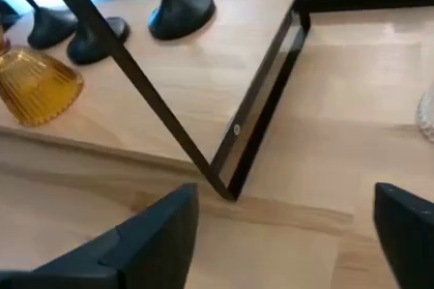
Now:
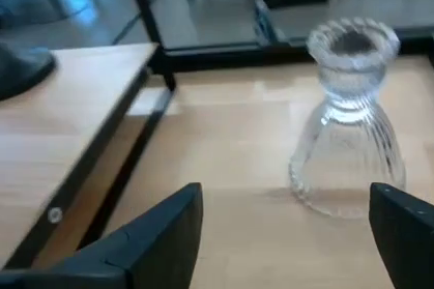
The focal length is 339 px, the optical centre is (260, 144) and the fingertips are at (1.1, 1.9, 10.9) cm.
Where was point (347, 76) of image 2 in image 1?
out of view
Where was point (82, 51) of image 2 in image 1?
out of view
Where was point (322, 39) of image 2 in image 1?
out of view
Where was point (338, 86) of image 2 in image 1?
out of view
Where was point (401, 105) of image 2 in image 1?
out of view
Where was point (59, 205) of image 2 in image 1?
[238, 123]
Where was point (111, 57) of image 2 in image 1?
[259, 0]
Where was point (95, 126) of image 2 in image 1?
[257, 64]
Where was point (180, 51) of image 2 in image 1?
out of view
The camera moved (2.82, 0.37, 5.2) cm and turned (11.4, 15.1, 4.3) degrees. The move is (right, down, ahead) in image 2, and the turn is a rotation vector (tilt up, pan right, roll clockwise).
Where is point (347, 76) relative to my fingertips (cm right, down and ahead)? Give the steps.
Same point in image 1: out of view, so can't triangulate
Estimated depth ≈ 14.6 cm
Right of the camera = (x - centre x) × depth / focal length = (347 - 260) × 14.6 / 339 = 3.7 cm
Down from the camera = (y - centre y) × depth / focal length = (76 - 144) × 14.6 / 339 = -2.9 cm
Offset = (right, down, depth) - fingertips = (3.7, -2.9, 14.6) - (1.1, 1.9, 10.9) = (2.6, -4.8, 3.7) cm
Would closing now pinch that exact spot? no
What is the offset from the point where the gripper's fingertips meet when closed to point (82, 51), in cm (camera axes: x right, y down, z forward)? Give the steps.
Same point in image 1: out of view, so can't triangulate
Estimated depth ≈ 29.6 cm
Right of the camera ≈ -15.7 cm
Down from the camera ≈ -8.2 cm
Offset = (right, down, depth) - fingertips = (-15.7, -8.2, 29.6) - (1.1, 1.9, 10.9) = (-16.8, -10.1, 18.7) cm
Would closing now pinch that exact spot? no
